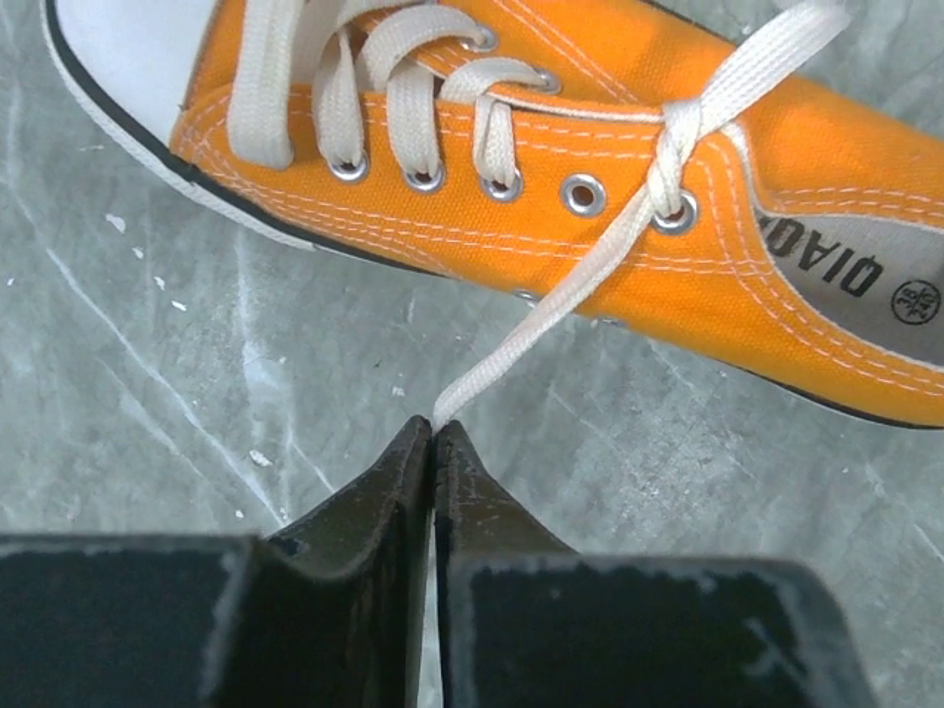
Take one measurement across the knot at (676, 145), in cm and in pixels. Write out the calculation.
Real size ~ 2.0 cm
Edges: (660, 214), (687, 101)
Size in pixels = sqrt((687 - 660)**2 + (214 - 101)**2) = 116 px
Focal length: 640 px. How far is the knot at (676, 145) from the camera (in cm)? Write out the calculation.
Depth = focal length * real size / size in pixels = 640 * 2.0 / 116 = 11.0 cm
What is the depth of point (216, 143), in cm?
14.0
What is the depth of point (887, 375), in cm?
12.4
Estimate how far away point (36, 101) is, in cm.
18.5
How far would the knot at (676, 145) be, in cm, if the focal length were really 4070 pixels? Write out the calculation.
Depth = focal length * real size / size in pixels = 4070 * 2.0 / 116 = 70.2 cm
